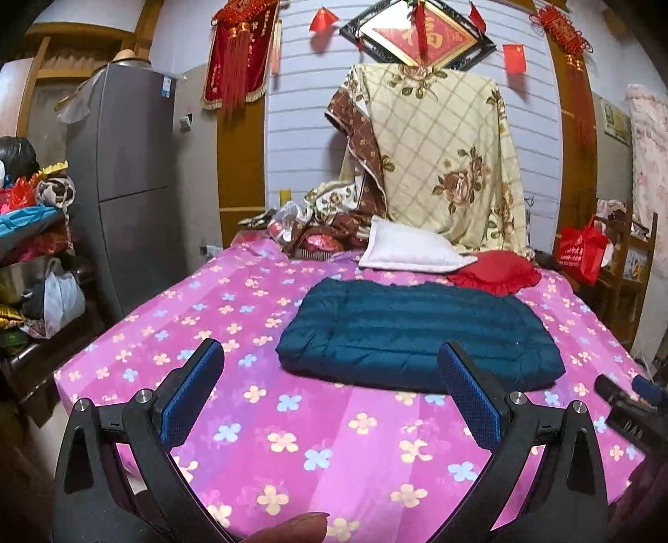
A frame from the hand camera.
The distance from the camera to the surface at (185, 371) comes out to 82 mm.
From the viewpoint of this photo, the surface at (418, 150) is 1055 mm away.
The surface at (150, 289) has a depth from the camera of 1211 mm.
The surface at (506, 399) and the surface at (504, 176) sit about 1212 mm from each other.
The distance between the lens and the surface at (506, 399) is 65 mm.
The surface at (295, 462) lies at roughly 266 mm from the camera.
